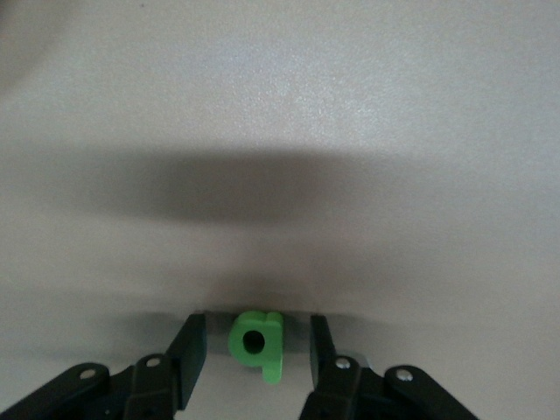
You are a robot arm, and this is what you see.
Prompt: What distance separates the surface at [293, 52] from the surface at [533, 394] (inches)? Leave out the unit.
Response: 7.5

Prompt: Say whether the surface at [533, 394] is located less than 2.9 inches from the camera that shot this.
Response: no

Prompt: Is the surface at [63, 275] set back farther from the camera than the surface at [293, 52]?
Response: yes

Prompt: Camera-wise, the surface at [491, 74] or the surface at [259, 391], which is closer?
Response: surface at [491, 74]

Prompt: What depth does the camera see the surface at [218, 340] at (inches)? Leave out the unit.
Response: 6.3

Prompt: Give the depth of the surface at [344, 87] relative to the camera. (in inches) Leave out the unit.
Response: 5.4

